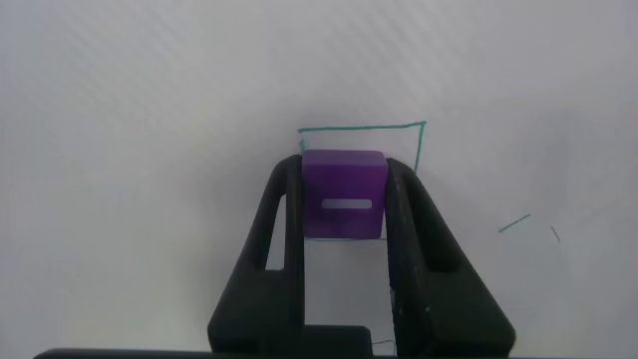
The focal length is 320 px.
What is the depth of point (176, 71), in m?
0.113
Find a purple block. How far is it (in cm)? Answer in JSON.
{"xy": [344, 175], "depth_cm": 11.4}
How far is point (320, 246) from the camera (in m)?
0.142
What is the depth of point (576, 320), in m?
0.155
